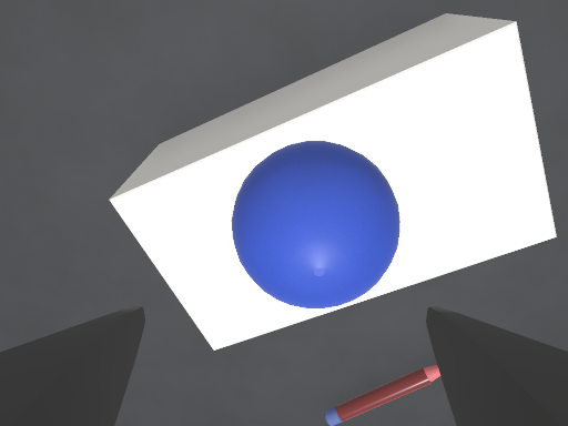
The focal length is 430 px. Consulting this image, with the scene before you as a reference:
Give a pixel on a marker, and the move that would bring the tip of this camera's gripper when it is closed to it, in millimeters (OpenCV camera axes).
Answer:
(382, 395), offset (73, 112, 214)

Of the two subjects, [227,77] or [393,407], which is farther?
[393,407]

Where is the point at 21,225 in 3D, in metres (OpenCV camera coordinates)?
(-0.166, 0.008, 0.270)

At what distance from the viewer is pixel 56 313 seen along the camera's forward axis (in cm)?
30.2

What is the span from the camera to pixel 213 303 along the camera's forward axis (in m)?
0.199

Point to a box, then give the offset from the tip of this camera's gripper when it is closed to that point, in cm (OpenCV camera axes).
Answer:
[383, 108], offset (3.6, -6.3, 5.2)

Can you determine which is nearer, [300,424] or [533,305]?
[533,305]

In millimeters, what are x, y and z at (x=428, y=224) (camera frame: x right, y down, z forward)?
(60, 5, 178)

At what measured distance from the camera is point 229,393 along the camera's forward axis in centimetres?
33.5

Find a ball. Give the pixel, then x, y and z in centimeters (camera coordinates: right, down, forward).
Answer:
(315, 224), at (0.9, 0.3, 11.8)

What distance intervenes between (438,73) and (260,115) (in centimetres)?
7.7

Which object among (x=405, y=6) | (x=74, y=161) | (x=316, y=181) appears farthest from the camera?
(x=74, y=161)

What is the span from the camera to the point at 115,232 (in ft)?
0.888

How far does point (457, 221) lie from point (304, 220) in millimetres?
88

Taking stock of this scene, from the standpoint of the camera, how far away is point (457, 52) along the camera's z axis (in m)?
0.147

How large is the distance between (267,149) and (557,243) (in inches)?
8.30

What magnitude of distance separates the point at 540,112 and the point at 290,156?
175mm

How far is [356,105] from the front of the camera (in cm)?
15.6

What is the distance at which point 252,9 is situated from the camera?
0.211 meters

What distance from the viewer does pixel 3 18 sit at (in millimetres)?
215
